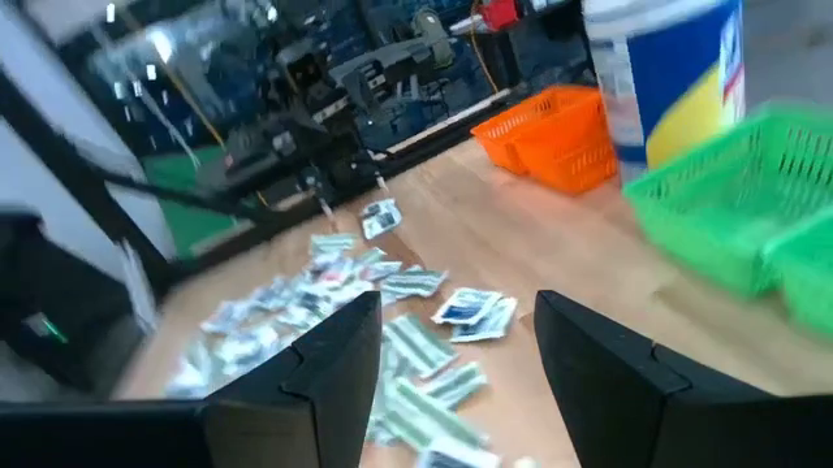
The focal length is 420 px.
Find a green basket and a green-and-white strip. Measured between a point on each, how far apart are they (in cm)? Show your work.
Green basket: at (719, 203), depth ≈ 35.7 cm
Green-and-white strip: at (430, 352), depth ≈ 36.0 cm
Offset across the image ≈ 27.8 cm
Depth offset = 36.0 - 35.7 = 0.3 cm
Total distance = sqrt(offset across the image^2 + depth offset^2) = sqrt(27.8^2 + 0.3^2) = 27.8 cm
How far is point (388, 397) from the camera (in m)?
0.333
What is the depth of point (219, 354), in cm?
49.0
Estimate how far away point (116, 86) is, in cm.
307.2
